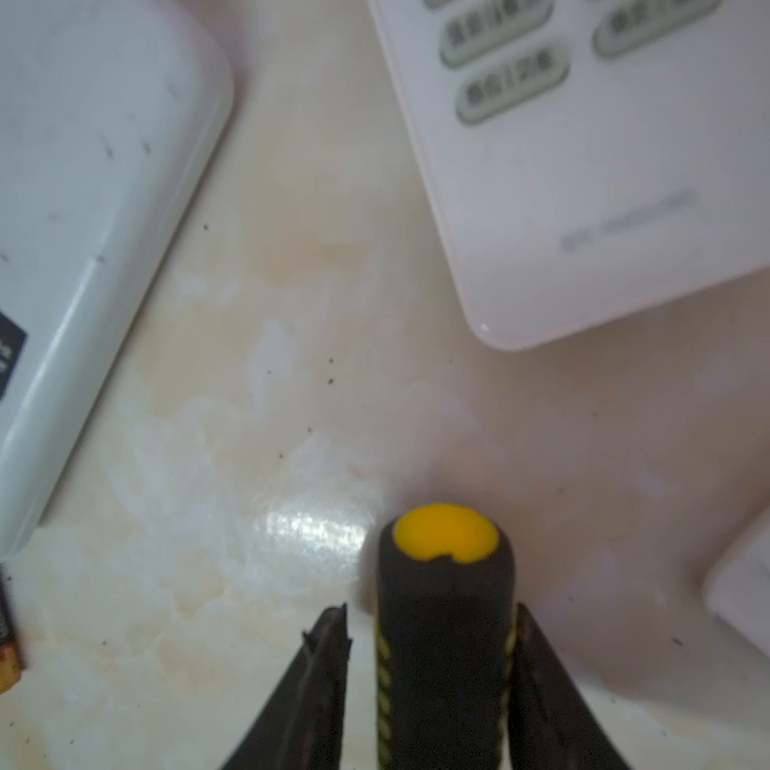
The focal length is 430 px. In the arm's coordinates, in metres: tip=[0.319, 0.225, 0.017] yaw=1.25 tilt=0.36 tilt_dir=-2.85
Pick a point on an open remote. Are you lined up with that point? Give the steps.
Open remote: pixel (27, 220)
Where the gripper would land: (414, 632)
Error right in the picture ~ -0.073 m
Error up in the picture ~ 0.081 m
Picture right, in the arm's axes = (cos(yaw), sin(yaw)) = (cos(1.25), sin(1.25)) = (0.315, 0.949)
Picture up, in the arm's axes = (-sin(yaw), cos(yaw)) = (-0.949, 0.315)
Move = error right * picture right + error up * picture up = -0.073 * (0.315, 0.949) + 0.081 * (-0.949, 0.315) = (-0.100, -0.044) m
Target = tip + move = (0.319, 0.225) + (-0.100, -0.044) = (0.219, 0.181) m
Distance to move = sqrt((-0.100)**2 + (-0.044)**2) = 0.109 m
Lined up (within 0.02 m)? 0.109 >= 0.02, so no
